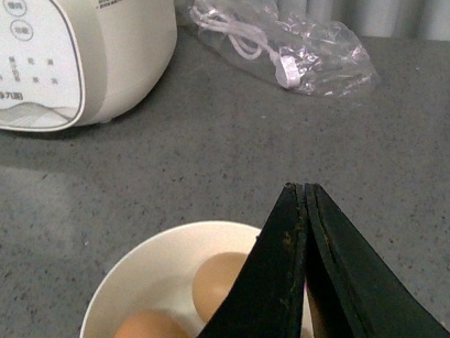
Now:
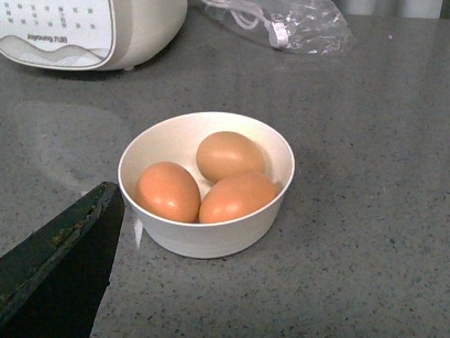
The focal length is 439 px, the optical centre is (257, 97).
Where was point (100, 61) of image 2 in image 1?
[67, 121]
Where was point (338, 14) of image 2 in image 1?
[358, 46]
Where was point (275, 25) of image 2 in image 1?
[284, 62]
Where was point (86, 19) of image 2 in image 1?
[45, 72]
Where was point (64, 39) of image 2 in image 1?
[19, 95]
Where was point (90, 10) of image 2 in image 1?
[51, 61]
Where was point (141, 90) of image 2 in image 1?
[120, 155]
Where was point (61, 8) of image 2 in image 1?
[12, 58]
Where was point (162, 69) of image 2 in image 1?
[146, 121]
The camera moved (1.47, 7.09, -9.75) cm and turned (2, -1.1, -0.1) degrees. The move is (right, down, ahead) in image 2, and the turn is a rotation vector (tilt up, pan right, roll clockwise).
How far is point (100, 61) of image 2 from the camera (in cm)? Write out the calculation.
Same point in image 1: (67, 121)
Lens distortion: small
Corrected for the turn = (67, 121) rotated by (-2, 1.1, 0.1) degrees = (76, 136)
Shift in y = 136 - 61 = 75 px
Pixels from centre = 136 - 97 = 39 px
Depth = (focal length * move down - pixels from centre * move ahead) / shift = (439 * 7.09 - 39 * (-9.75)) / 75 = (3112.51 - (-380.25)) / 75 = 3492.76 / 75 = 46.6 cm
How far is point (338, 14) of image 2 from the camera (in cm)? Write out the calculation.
Same point in image 1: (358, 46)
Lens distortion: small
Corrected for the turn = (358, 46) rotated by (-2, 1.1, 0.1) degrees = (367, 61)
Shift in y = 61 - 14 = 47 px
Pixels from centre = 61 - 97 = -36 px
Depth = (focal length * move down - pixels from centre * move ahead) / shift = (439 * 7.09 - (-36) * (-9.75)) / 47 = (3112.51 - 351) / 47 = 2761.51 / 47 = 58.8 cm
